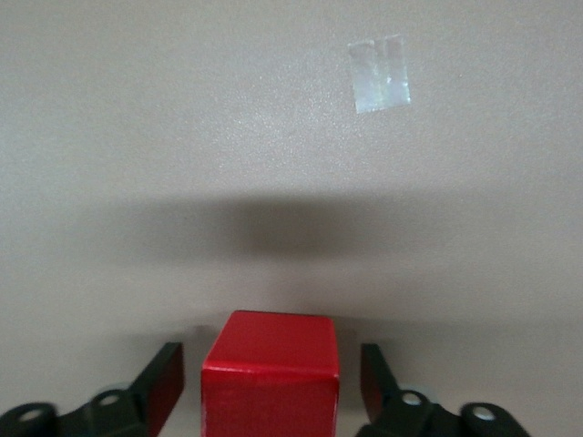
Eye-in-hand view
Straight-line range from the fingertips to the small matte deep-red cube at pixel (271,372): 45 millimetres.
